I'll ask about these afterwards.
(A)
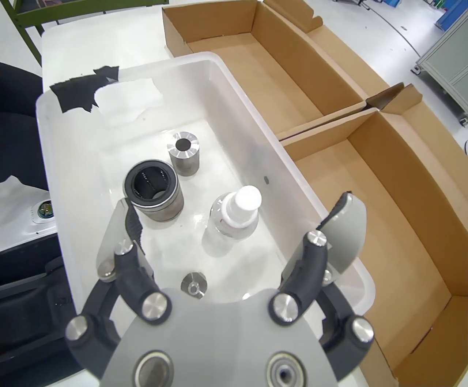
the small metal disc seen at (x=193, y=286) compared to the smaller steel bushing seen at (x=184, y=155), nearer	The small metal disc.
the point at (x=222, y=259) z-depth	21cm.
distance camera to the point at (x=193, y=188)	24cm.
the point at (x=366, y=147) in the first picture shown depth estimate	28cm.
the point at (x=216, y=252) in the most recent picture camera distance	22cm.
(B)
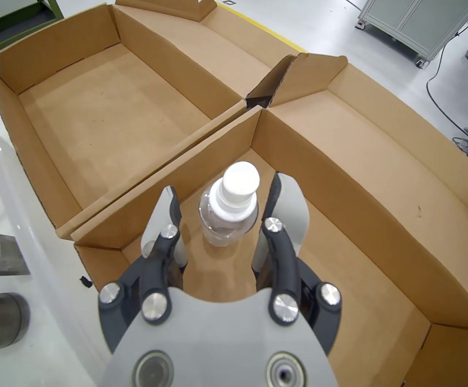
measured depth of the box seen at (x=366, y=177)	17cm.
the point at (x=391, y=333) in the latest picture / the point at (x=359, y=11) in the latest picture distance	348cm.
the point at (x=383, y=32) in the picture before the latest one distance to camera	211cm.
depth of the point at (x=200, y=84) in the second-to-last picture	23cm.
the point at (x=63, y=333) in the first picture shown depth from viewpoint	39cm.
